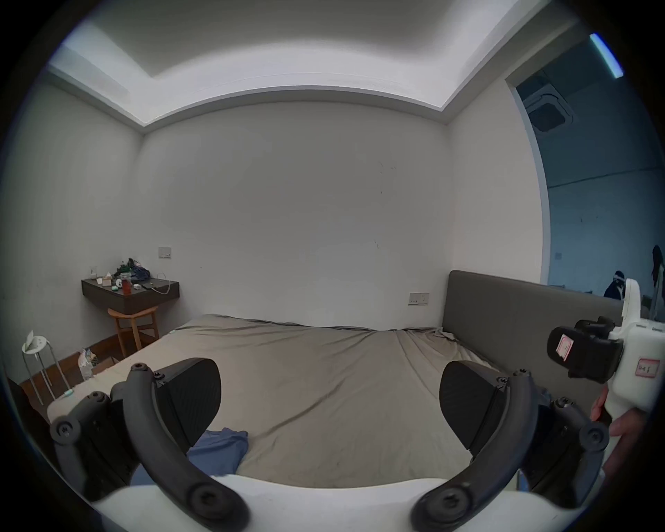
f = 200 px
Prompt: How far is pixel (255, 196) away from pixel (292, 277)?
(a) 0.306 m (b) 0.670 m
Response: (b) 0.670 m

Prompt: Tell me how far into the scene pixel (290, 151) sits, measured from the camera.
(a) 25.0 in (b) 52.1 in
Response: (b) 52.1 in

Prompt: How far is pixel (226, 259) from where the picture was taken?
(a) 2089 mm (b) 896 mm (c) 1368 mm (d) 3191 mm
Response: (c) 1368 mm

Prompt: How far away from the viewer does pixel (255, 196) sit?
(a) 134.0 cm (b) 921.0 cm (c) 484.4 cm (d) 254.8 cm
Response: (a) 134.0 cm

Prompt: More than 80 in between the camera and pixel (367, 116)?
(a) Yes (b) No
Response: (b) No

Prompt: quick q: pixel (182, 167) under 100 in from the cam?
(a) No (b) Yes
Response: (b) Yes

